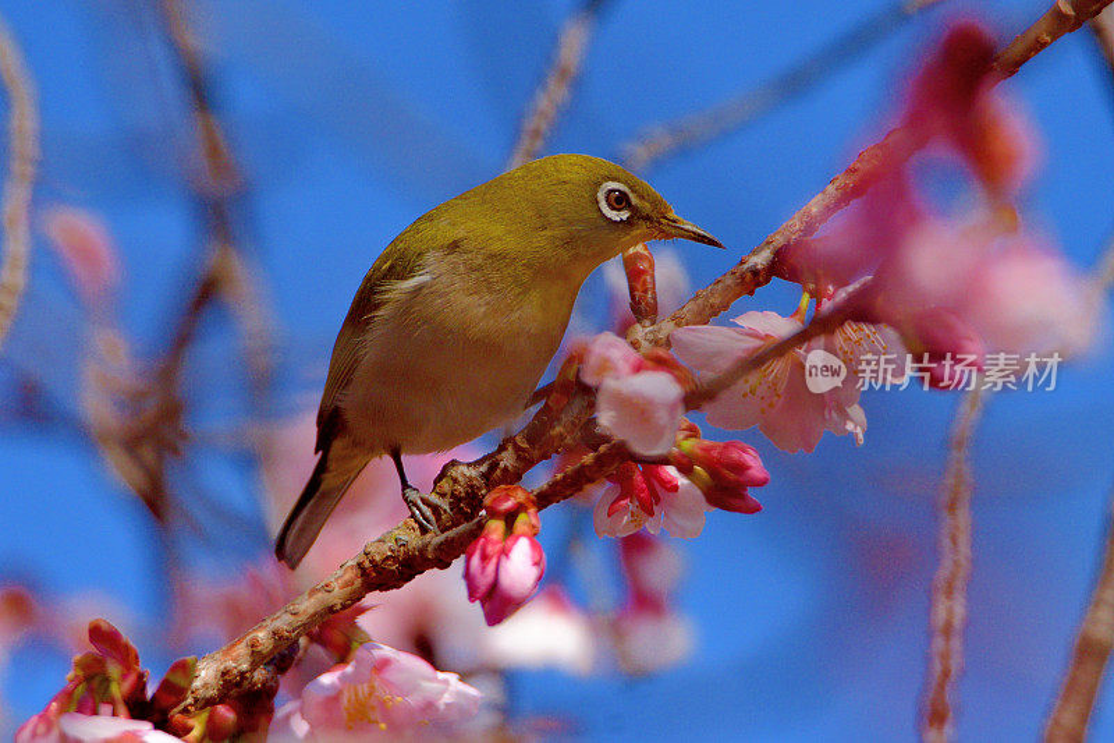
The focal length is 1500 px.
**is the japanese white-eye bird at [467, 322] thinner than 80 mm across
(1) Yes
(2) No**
(1)

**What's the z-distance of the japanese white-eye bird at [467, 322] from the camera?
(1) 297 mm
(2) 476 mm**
(1)

